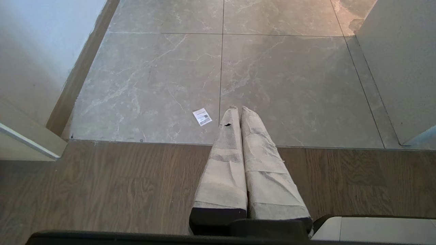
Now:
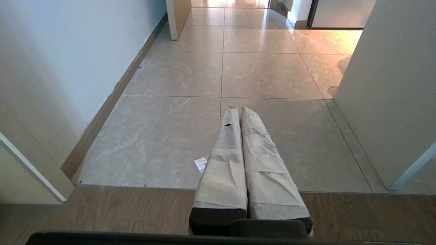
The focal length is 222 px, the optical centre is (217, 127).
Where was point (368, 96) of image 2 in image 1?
[403, 36]
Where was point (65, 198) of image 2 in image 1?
[58, 155]
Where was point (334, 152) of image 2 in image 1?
[348, 102]
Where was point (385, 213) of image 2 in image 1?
[394, 170]
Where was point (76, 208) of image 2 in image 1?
[71, 164]
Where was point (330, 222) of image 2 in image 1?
[335, 179]
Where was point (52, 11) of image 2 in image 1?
out of view
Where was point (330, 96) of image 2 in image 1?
[352, 32]
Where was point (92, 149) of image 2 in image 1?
[80, 99]
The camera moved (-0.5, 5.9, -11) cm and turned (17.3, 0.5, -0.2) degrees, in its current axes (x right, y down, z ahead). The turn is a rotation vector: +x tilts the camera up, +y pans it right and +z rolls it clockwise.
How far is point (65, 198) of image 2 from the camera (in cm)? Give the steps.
In image 1: (58, 155)
Lens distortion: small
Corrected for the turn = (58, 155) rotated by (-17.3, -0.5, 0.2) degrees = (40, 228)
Shift in y = 228 − 198 = 30 px
Pixels from centre = 228 − 127 = 101 px
Depth = (focal length × move down − pixels from centre × move ahead) / shift = (222 × 5.9 − 101 × (-11)) / 30 = (1309.8 − (-1111)) / 30 = 2420.8 / 30 = 80.7 cm
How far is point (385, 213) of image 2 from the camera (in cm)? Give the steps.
In image 1: (394, 170)
Lens distortion: small
Corrected for the turn = (394, 170) rotated by (-17.3, -0.5, 0.2) degrees = (411, 246)
Shift in y = 246 − 213 = 33 px
Pixels from centre = 246 − 127 = 119 px
Depth = (focal length × move down − pixels from centre × move ahead) / shift = (222 × 5.9 − 119 × (-11)) / 33 = (1309.8 − (-1309)) / 33 = 2618.8 / 33 = 79.4 cm
